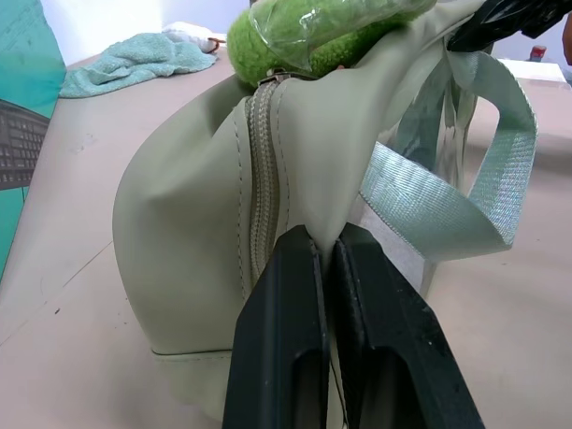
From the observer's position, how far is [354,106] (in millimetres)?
96

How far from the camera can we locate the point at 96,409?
0.184 m

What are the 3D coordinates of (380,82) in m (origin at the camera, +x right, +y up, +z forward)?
(0.027, 0.038, 0.105)

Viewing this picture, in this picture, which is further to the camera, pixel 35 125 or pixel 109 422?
pixel 35 125

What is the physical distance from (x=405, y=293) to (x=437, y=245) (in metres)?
0.059

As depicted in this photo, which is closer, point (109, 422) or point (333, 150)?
point (333, 150)

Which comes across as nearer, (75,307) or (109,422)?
(109,422)

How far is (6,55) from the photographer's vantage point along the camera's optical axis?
1.219 ft

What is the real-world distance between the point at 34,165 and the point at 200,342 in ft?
1.151

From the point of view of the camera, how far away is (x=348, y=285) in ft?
0.221

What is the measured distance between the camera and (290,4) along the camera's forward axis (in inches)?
4.15

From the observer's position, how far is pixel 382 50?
114mm

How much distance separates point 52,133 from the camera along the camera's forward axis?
0.440 metres

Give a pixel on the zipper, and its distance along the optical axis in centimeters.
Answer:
(261, 178), 10.2 centimeters

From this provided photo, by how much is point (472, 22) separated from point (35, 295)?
316 mm

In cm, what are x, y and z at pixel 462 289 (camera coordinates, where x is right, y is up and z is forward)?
(11.9, -5.1, 24.8)

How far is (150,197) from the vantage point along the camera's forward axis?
10.6 cm

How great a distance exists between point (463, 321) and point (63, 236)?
297 mm
